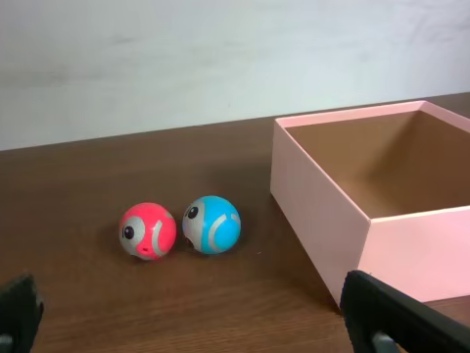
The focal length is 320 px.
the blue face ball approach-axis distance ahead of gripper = 18.3 centimeters
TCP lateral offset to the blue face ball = 1.6 centimeters right
